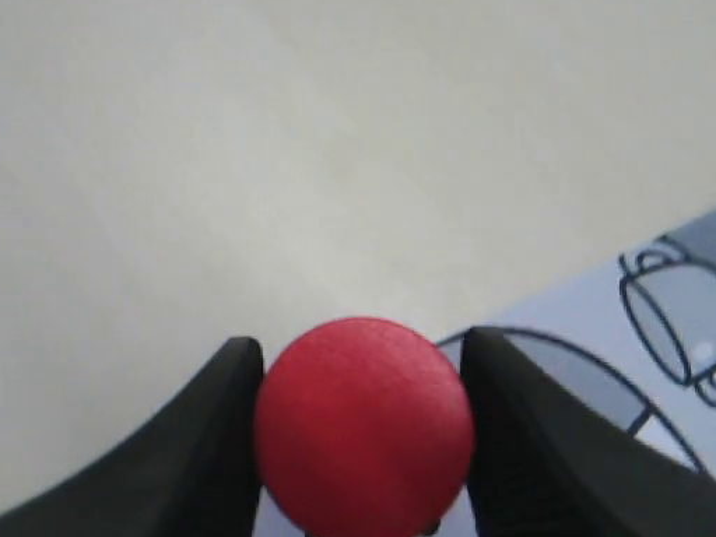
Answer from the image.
Question: Distance of the point at [596, 464] from camera < 40 millimetres? Yes or no?
Answer: no

Question: Distance of the point at [277, 513] from camera < 300 millimetres? Yes or no?
Answer: yes

Question: Distance of the point at [337, 280] from camera < 400 millimetres? Yes or no?
Answer: yes

Question: Distance of the point at [526, 55] from camera < 500 millimetres? Yes or no?
Answer: yes

